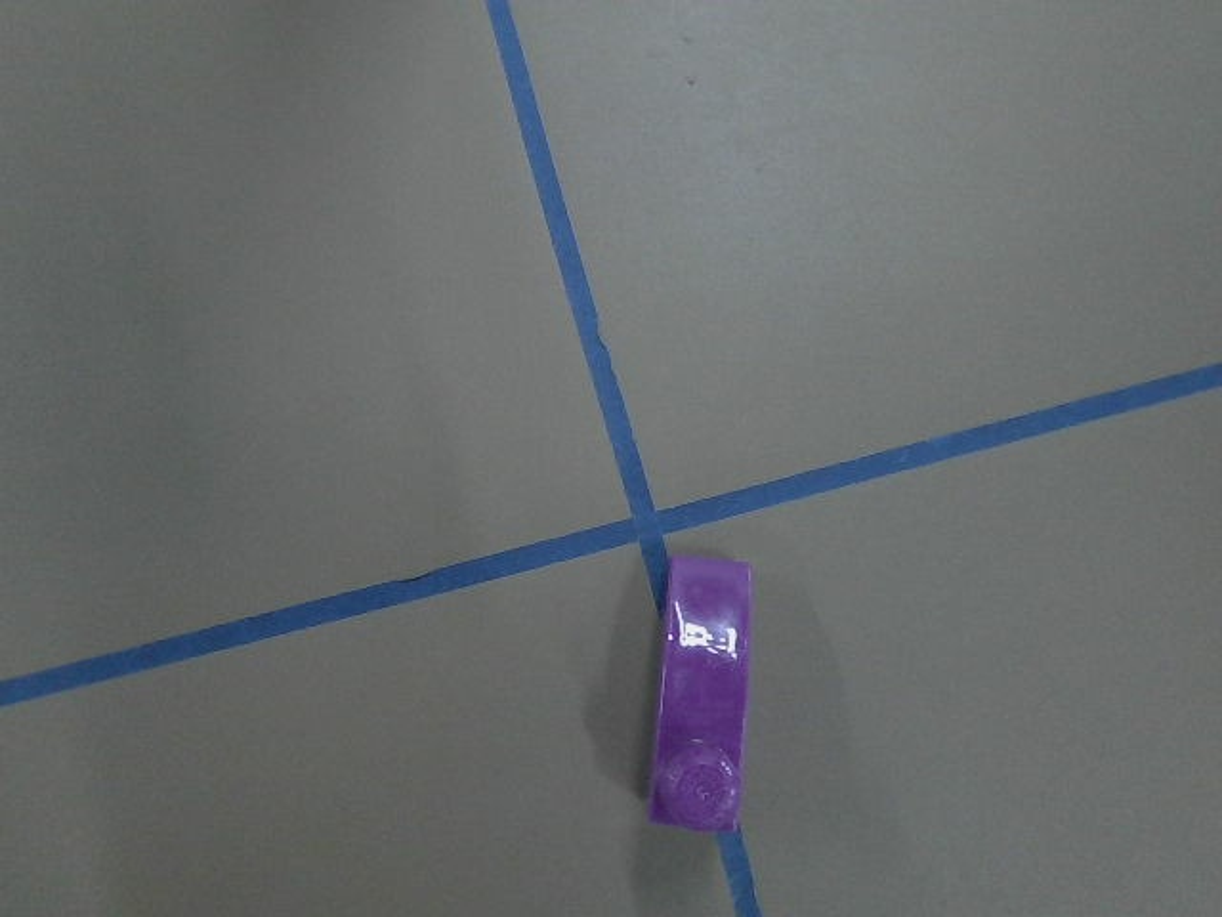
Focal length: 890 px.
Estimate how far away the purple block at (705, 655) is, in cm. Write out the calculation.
Real size ≈ 9.5 cm
Edges: (693, 827), (713, 559)
Size in pixels = √((713 - 693)² + (827 - 559)²) = 269 px
Distance = focal length · real size / size in pixels = 890 · 9.5 / 269 = 31.4 cm
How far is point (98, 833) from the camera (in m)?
0.341
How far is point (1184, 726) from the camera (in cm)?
34.5
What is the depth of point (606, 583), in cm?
35.6
